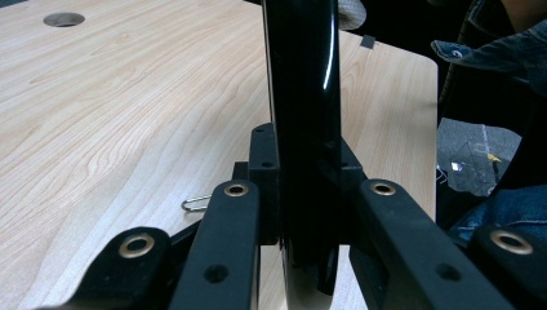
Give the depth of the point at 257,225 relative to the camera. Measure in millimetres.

65 millimetres

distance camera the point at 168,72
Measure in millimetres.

335 millimetres

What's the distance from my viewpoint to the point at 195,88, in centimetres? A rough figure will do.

32 centimetres

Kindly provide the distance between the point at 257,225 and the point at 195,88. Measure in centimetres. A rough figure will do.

29 centimetres

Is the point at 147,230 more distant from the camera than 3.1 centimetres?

yes

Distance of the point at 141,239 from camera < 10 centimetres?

yes

